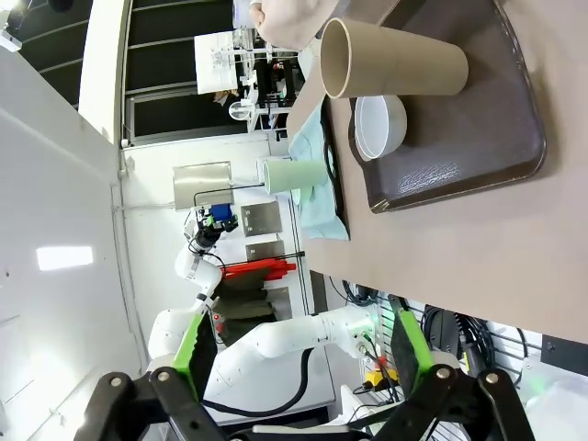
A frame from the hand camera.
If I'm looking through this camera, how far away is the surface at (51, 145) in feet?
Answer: Around 7.9 ft
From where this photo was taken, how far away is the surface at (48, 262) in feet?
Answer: Around 7.4 ft
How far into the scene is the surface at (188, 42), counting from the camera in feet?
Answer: Around 13.6 ft
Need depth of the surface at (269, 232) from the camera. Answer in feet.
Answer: Around 14.7 ft
